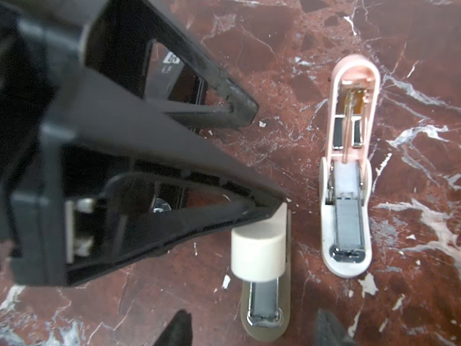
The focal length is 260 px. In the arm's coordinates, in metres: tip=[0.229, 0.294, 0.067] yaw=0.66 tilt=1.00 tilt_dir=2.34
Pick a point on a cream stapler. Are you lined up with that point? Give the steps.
Cream stapler: at (258, 249)
Spot straight below the gripper: (262, 326)
Error right in the image: about 0.006 m
Error up in the image: about 0.022 m
Image right, in the arm's axes = (cos(yaw), sin(yaw)) = (cos(0.66), sin(0.66)) = (0.790, 0.613)
Image up, in the arm's axes = (-sin(yaw), cos(yaw)) = (-0.613, 0.790)
Move = error right * image right + error up * image up = 0.006 * (0.790, 0.613) + 0.022 * (-0.613, 0.790) = (-0.009, 0.021) m
Target = tip + move = (0.229, 0.294) + (-0.009, 0.021) = (0.220, 0.315) m
Distance to move = sqrt((-0.009)^2 + 0.021^2) = 0.023 m
Lined up (within 0.02 m)? 0.023 >= 0.02, so no
